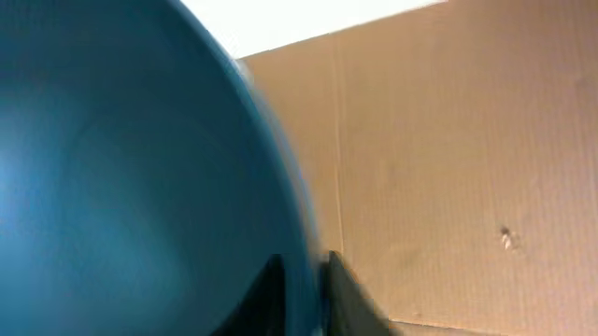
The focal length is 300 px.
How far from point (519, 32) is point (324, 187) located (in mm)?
293

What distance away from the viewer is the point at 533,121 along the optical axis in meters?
0.327

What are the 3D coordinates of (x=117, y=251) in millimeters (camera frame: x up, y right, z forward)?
(-42, -88, 148)

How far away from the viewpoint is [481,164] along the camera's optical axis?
1.138 feet

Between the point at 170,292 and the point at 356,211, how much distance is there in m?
0.305

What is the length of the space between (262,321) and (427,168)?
356 millimetres

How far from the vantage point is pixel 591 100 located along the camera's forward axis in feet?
1.010

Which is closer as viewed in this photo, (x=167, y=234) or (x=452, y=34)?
(x=167, y=234)

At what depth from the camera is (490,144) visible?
34.4 cm

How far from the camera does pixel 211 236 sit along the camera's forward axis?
0.137m

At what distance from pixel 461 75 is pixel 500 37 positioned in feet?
0.181

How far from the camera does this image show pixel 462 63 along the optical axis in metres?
0.359

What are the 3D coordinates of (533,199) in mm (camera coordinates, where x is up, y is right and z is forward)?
(-35, 256, 325)

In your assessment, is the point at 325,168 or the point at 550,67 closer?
the point at 550,67

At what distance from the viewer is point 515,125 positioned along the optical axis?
334 mm

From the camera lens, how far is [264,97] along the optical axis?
0.486 metres

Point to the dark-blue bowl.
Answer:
(121, 168)

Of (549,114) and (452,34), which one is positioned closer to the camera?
(549,114)
